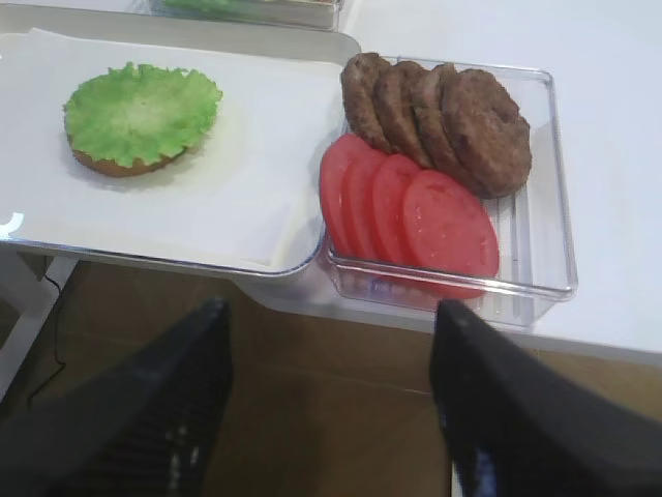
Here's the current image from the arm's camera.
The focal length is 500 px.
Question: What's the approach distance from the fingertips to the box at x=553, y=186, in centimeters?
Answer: Close to 19.8 cm.

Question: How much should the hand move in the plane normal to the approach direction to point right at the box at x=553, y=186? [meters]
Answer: You'd move 0.138 m right and 0.021 m down.

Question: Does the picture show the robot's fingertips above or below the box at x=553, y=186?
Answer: The robot's fingertips appear below the box at x=553, y=186 in the picture.

